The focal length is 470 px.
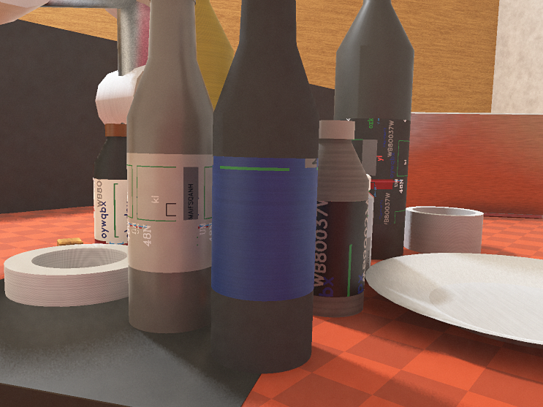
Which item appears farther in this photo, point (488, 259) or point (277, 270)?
point (488, 259)

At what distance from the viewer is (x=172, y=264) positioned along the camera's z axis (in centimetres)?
29.9

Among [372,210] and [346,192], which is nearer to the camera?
[346,192]

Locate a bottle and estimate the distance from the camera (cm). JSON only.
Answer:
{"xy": [378, 110], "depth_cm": 50.7}

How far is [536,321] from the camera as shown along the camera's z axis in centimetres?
33.4

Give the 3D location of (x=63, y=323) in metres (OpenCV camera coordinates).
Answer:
(-0.140, 0.081, 0.317)

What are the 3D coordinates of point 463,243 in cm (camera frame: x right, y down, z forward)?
(22.6, 4.7, 55.6)

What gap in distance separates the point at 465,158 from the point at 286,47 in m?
0.726

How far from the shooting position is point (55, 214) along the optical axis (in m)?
0.815

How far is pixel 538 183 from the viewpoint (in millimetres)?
880

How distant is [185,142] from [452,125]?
2.286 ft

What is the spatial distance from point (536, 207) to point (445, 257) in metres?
0.542

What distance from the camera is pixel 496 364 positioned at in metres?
0.272

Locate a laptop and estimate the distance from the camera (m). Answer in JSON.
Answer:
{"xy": [484, 161], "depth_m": 0.880}

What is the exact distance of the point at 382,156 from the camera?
1.683ft

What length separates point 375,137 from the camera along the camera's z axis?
1.675 ft

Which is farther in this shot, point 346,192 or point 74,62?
point 74,62

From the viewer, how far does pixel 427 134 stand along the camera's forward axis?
87.7 cm

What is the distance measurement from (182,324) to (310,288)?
9.5cm
